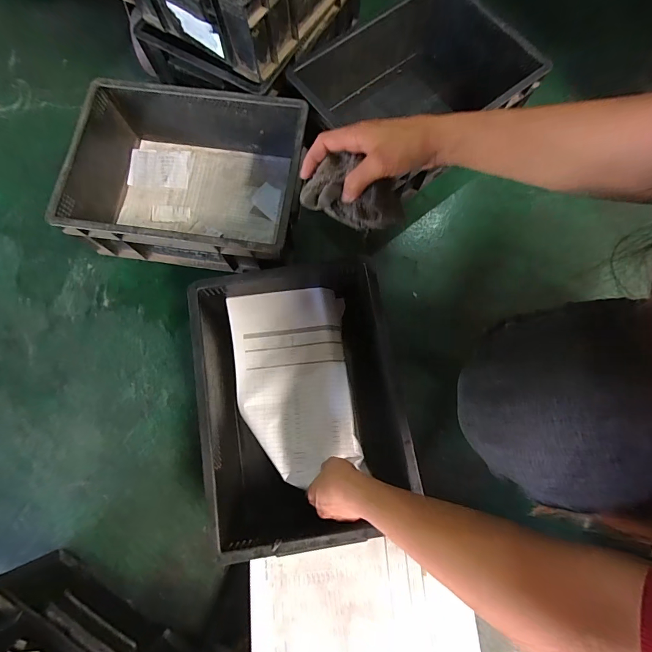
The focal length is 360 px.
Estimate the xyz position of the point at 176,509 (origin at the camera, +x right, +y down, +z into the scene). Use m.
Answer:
(-0.216, 0.264, 0.514)

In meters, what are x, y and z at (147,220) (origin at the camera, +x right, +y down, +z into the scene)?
(-0.309, -0.182, 0.615)

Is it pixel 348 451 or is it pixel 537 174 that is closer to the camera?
pixel 537 174

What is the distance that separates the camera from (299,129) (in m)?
0.519

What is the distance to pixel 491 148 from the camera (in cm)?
30.8

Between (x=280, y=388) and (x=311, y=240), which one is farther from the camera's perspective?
(x=311, y=240)

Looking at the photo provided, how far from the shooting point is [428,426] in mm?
535

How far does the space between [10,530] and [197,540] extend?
0.269 m

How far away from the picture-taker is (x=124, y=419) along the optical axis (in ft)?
1.790

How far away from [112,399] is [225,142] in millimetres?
470

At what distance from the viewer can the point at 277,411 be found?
51.0 centimetres

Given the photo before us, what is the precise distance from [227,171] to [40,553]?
2.116 feet

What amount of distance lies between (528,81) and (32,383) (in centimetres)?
89.1

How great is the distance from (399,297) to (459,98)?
411 millimetres

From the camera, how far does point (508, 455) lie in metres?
0.217

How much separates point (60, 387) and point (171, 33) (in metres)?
0.579

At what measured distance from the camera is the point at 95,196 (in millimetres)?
570

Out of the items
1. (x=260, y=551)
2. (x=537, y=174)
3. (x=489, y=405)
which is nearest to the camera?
(x=489, y=405)

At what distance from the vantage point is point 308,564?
48.5 cm

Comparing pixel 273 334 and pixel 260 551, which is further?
pixel 273 334

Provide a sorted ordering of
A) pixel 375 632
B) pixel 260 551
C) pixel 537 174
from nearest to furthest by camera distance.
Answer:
pixel 537 174
pixel 260 551
pixel 375 632

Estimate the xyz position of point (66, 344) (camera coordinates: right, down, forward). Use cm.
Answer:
(-41.3, 3.0, 56.8)

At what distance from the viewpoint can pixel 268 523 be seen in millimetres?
473
